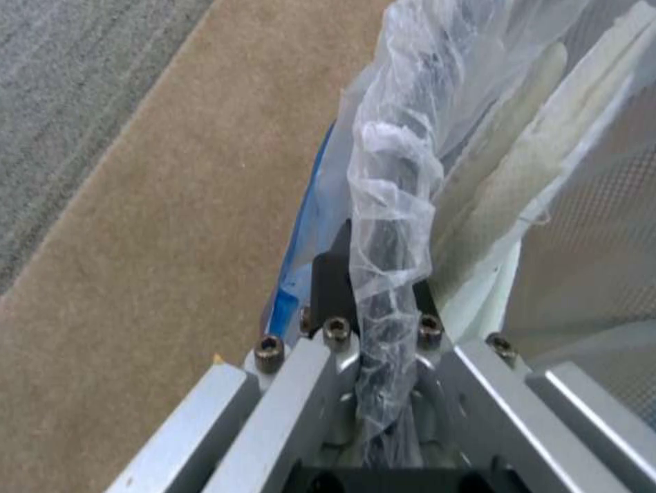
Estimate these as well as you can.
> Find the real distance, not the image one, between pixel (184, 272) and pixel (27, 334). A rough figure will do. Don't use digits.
Fifteen centimetres
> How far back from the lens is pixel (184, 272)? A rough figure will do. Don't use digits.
Thirty-seven centimetres
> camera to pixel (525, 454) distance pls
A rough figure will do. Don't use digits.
Six centimetres
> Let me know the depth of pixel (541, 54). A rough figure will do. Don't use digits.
Thirteen centimetres
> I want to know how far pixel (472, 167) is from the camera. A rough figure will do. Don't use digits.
Fourteen centimetres
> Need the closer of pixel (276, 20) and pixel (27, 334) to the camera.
Pixel (27, 334)
